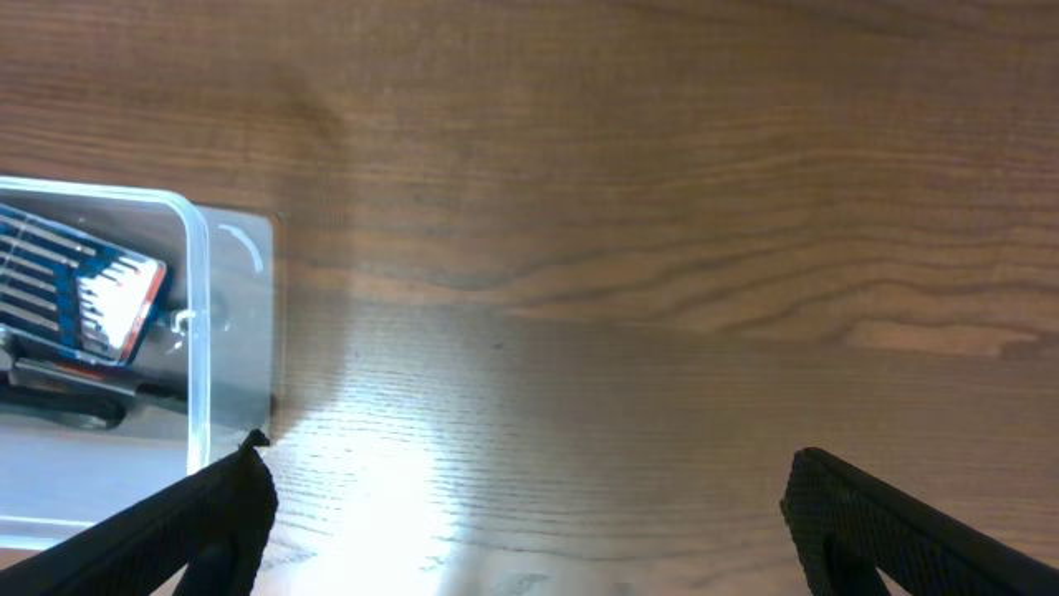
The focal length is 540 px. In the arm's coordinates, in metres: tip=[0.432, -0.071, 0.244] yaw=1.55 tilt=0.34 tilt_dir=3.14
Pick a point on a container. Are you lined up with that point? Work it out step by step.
Container: pixel (78, 474)
Where the gripper would land: (529, 315)
Error right in the image ≈ -0.316 m
Error up in the image ≈ -0.116 m
Image right, in the arm's axes = (cos(yaw), sin(yaw)) = (cos(1.55), sin(1.55)) = (0.021, 1.000)
Image up, in the arm's axes = (-sin(yaw), cos(yaw)) = (-1.000, 0.021)
Move = error right × image right + error up × image up = -0.316 × (0.021, 1.000) + (-0.116) × (-1.000, 0.021) = (0.109, -0.318) m
Goal = tip + move = (0.432, -0.071) + (0.109, -0.318) = (0.541, -0.389) m
Length of the move = √(0.109² + (-0.318)²) = 0.336 m
Lined up (within 0.02 m)? 0.336 ≥ 0.02, so no
